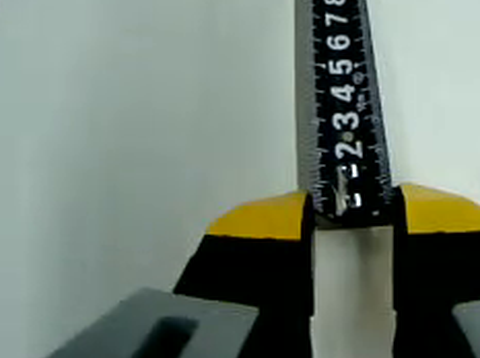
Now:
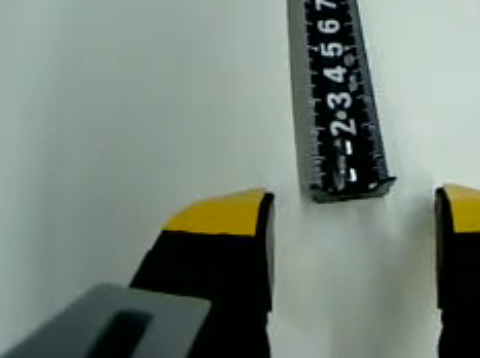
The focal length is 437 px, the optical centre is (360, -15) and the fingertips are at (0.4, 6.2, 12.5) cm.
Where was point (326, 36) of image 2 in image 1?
[335, 52]
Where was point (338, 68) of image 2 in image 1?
[346, 87]
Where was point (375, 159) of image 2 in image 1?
[381, 185]
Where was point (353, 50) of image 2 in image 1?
[362, 67]
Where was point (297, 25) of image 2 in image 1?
[304, 41]
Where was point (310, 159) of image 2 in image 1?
[311, 182]
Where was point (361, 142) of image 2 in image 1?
[367, 166]
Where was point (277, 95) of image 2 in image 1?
[282, 114]
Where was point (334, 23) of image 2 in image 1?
[344, 39]
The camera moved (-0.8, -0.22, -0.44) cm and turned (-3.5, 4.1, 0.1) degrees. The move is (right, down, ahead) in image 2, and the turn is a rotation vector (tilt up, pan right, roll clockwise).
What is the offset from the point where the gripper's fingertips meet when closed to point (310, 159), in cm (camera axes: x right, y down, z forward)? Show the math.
Match in image 1: (311, 182)
Lens distortion: significant, but it mostly cancels in the depth
With the camera's turn undone = (311, 182) rotated by (3.5, -4.1, -0.1) degrees = (281, 153)
Shift in x = 281 - 310 = -29 px
Pixels from centre = 281 - 360 = -79 px
Depth = (focal length × move right - pixels from centre × move ahead) / shift = (437 × (-0.8) - (-79) × (-0.44)) / (-29) = (-349.6 - 34.76) / (-29) = -384.36 / (-29) = 13.3 cm
Right of the camera ≈ -1.6 cm
Down from the camera ≈ 5.6 cm
Offset = (right, down, depth) - fingertips = (-1.6, 5.6, 13.3) - (0.4, 6.2, 12.5) = (-2.0, -0.6, 0.8) cm
Is that point where the fingertips would close? maybe
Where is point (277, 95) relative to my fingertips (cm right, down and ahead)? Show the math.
Match in image 1: (282, 114)
Lens distortion: small
With the camera's turn undone = (282, 114) rotated by (3.5, -4.1, -0.1) degrees = (251, 87)
Shift in x = 251 - 277 = -26 px
Pixels from centre = 251 - 360 = -109 px
Depth = (focal length × move right - pixels from centre × move ahead) / shift = (437 × (-0.8) - (-109) × (-0.44)) / (-26) = (-349.6 - 47.96) / (-26) = -397.56 / (-26) = 15.3 cm
Right of the camera ≈ -3.0 cm
Down from the camera ≈ 4.0 cm
Offset = (right, down, depth) - fingertips = (-3.0, 4.0, 15.3) - (0.4, 6.2, 12.5) = (-3.4, -2.2, 2.8) cm
Is that point where the fingertips would close? no
